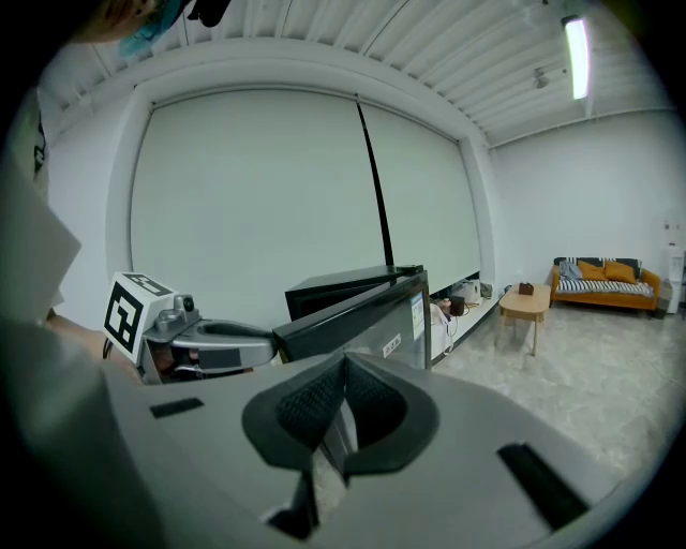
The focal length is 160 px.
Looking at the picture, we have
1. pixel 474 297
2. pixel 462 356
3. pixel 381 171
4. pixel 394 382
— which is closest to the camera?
pixel 394 382

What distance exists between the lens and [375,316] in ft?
0.75

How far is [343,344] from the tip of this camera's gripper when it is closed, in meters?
0.09

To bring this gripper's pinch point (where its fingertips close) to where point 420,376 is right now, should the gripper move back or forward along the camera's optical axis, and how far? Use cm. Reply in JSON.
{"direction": "back", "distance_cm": 3.6}

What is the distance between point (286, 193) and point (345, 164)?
515 mm

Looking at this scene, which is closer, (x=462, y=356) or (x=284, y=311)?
(x=284, y=311)

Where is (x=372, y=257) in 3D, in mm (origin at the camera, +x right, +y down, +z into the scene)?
(205, -122, 1225)

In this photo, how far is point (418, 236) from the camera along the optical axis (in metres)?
1.40

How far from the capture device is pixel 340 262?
43.90 inches

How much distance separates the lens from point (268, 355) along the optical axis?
14.9 cm

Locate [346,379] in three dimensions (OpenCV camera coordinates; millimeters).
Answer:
(1, 72, 99)

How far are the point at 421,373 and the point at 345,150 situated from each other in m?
1.43

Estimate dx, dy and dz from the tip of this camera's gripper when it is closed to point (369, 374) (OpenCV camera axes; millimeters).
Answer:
(20, 4, -24)

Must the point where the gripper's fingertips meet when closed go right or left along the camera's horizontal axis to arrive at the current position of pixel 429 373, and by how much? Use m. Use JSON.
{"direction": "right", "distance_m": 0.051}

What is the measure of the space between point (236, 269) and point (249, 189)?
49.4cm

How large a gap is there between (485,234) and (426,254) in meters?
1.37

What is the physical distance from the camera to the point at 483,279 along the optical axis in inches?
79.51

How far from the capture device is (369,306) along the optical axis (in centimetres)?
21.8

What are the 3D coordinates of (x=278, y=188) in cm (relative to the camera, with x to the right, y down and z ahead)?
(-42.7, -54.1, 90.9)

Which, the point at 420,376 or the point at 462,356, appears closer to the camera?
the point at 420,376

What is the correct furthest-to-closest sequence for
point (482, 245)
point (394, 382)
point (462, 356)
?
point (482, 245) > point (462, 356) > point (394, 382)

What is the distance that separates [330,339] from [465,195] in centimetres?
263.0

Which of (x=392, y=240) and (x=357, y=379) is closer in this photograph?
(x=357, y=379)

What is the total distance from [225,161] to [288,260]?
2.518 feet

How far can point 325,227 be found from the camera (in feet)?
3.46

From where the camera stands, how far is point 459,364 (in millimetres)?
1246

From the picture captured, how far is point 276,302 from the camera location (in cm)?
93.8
